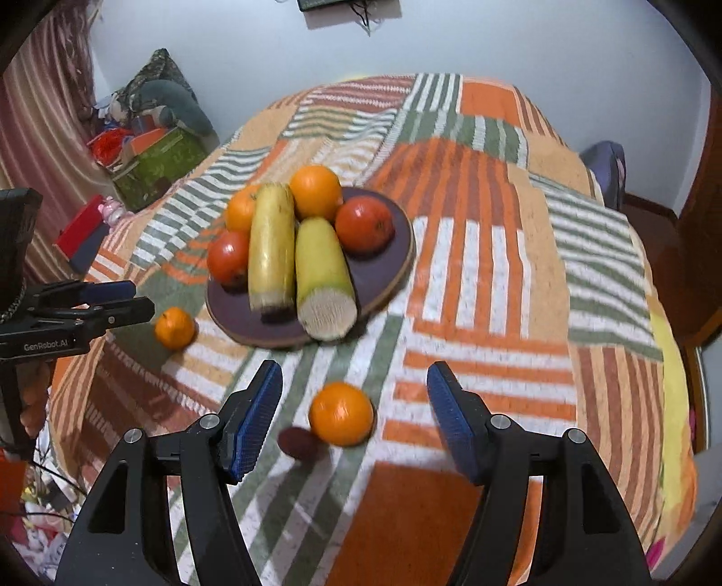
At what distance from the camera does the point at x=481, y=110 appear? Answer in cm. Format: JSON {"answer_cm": 37.0}
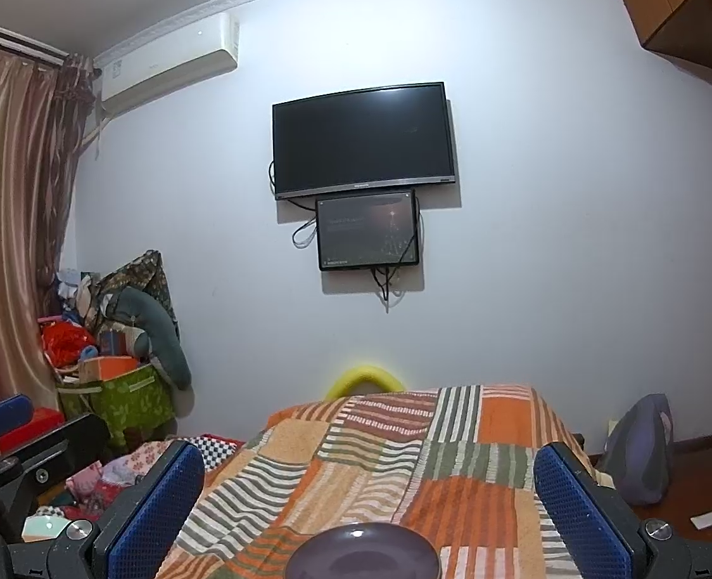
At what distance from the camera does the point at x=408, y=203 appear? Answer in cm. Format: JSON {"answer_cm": 144.8}
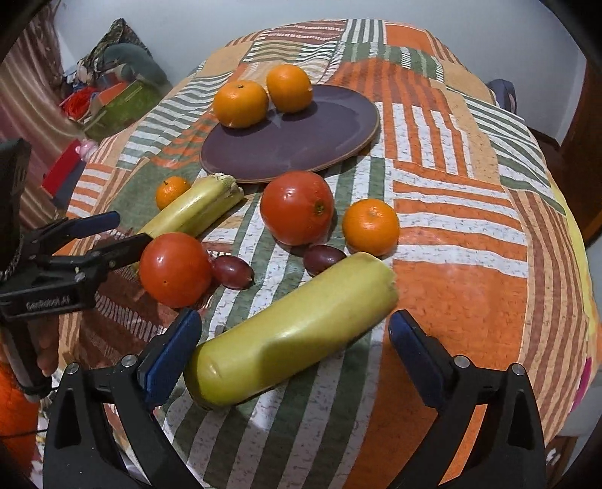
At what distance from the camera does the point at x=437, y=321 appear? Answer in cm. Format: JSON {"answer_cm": 10.4}
